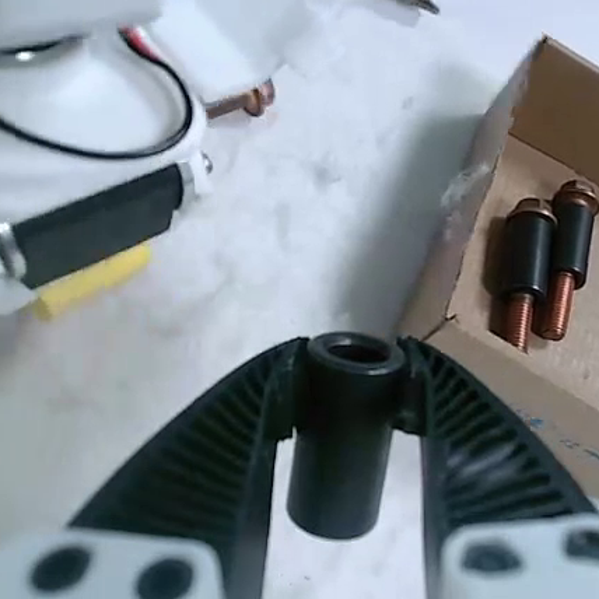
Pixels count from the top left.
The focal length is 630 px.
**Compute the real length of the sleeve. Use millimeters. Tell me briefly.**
Roughly 42 mm.

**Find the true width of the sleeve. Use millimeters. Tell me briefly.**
Around 19 mm, I'd say.

